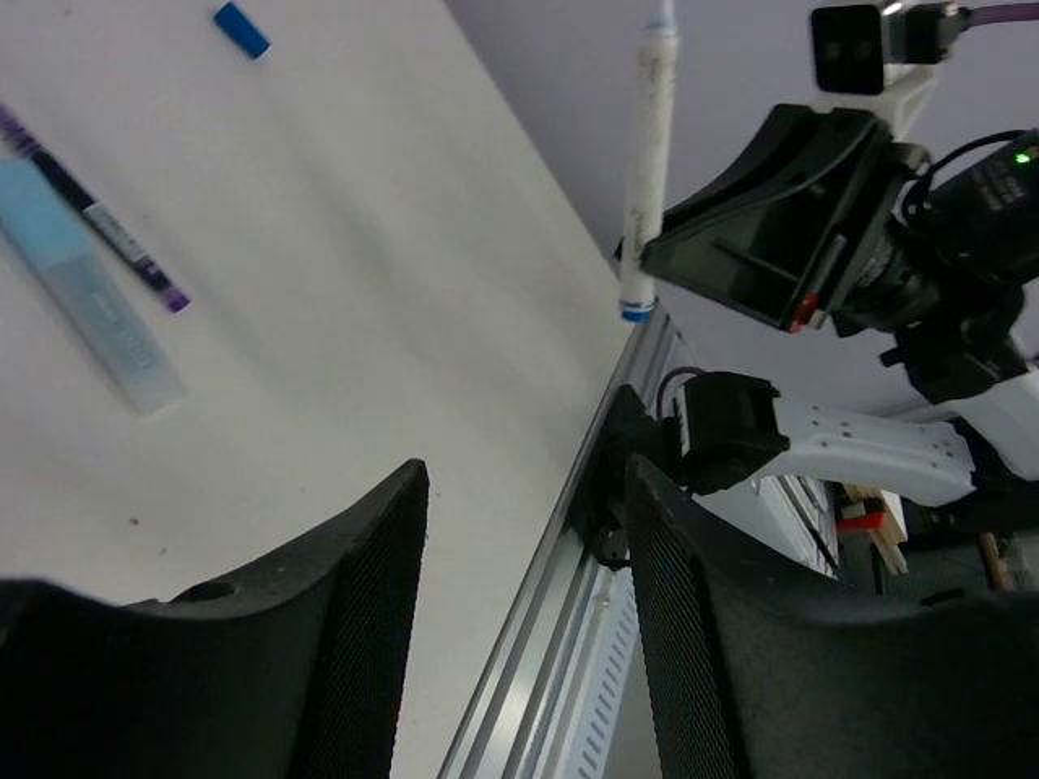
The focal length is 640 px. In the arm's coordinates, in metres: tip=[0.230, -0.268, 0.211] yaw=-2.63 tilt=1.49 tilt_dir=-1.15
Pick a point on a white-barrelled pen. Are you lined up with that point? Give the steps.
White-barrelled pen: pixel (658, 49)
Spot straight below the gripper: (163, 613)
Error right in the picture ≈ 0.027 m
Error up in the picture ≈ 0.167 m
Picture right, in the arm's axes = (cos(yaw), sin(yaw)) = (cos(-2.63), sin(-2.63)) = (-0.872, -0.490)
Picture up, in the arm's axes = (-sin(yaw), cos(yaw)) = (0.490, -0.872)
Move = error right × picture right + error up × picture up = 0.027 × (-0.872, -0.490) + 0.167 × (0.490, -0.872) = (0.058, -0.159) m
New position = tip + move = (0.230, -0.268) + (0.058, -0.159) = (0.288, -0.427) m
Distance to move = √(0.058² + (-0.159)²) = 0.169 m
Lined up (within 0.02 m)? 0.169 ≥ 0.02, so no
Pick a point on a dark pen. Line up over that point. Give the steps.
Dark pen: pixel (91, 211)
Spot straight below the gripper: (163, 613)
Error right in the picture ≈ -0.087 m
Error up in the picture ≈ 0.161 m
Picture right, in the arm's axes = (cos(yaw), sin(yaw)) = (cos(-2.63), sin(-2.63)) = (-0.872, -0.490)
Picture up, in the arm's axes = (-sin(yaw), cos(yaw)) = (0.490, -0.872)
Move = error right × picture right + error up × picture up = -0.087 × (-0.872, -0.490) + 0.161 × (0.490, -0.872) = (0.155, -0.098) m
New position = tip + move = (0.230, -0.268) + (0.155, -0.098) = (0.385, -0.366) m
Distance to move = √(0.155² + (-0.098)²) = 0.183 m
Lined up before moving (within 0.02 m)? 0.183 ≥ 0.02, so no
